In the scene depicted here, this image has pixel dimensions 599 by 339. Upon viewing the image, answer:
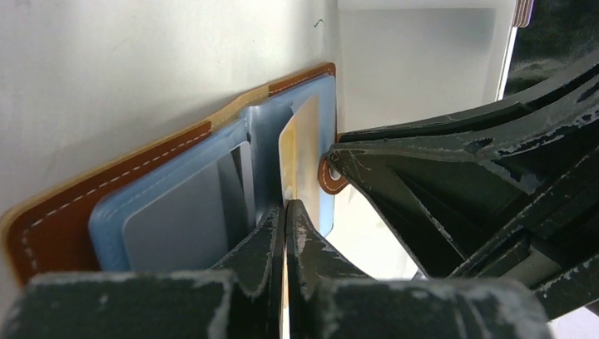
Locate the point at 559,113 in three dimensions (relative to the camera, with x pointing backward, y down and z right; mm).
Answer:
(-99, -15, 71)

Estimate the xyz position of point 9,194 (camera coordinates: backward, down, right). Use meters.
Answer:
(-0.071, 0.005, -0.059)

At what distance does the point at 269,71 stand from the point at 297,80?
0.067 ft

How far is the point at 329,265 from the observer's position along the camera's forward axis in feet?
0.265

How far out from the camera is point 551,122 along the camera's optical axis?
9.9 centimetres

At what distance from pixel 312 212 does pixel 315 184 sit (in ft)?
0.045

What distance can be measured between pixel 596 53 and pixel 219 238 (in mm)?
139

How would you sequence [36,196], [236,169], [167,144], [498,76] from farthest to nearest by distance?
[498,76], [236,169], [167,144], [36,196]

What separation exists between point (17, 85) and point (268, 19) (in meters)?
0.088

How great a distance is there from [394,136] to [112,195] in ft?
0.395

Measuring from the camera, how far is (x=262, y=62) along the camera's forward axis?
0.445 ft

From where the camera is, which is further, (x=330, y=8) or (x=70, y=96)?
(x=330, y=8)

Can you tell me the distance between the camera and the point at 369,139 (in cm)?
17.4

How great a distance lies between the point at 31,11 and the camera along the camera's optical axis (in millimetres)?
68

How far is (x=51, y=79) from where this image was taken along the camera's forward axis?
0.242ft

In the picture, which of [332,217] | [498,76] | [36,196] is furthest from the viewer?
[332,217]

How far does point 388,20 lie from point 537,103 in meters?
0.077

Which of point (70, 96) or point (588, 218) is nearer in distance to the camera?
point (70, 96)

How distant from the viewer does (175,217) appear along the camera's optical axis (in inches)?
4.01

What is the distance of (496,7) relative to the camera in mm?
141

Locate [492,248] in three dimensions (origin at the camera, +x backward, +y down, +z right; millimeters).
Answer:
(-123, 27, 65)

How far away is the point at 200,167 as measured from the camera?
109 millimetres

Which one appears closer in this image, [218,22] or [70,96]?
[70,96]
